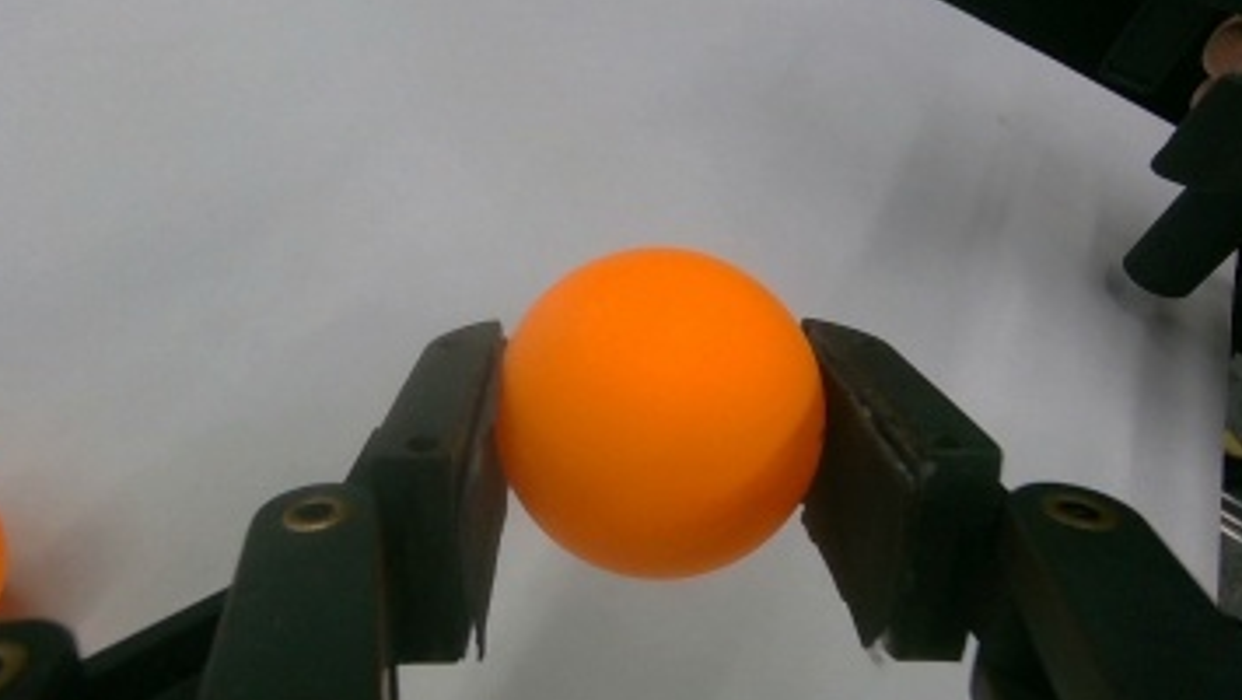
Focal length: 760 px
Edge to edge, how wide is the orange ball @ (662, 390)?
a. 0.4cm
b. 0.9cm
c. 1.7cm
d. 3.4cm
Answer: d. 3.4cm
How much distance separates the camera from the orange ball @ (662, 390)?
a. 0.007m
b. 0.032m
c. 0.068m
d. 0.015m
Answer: c. 0.068m
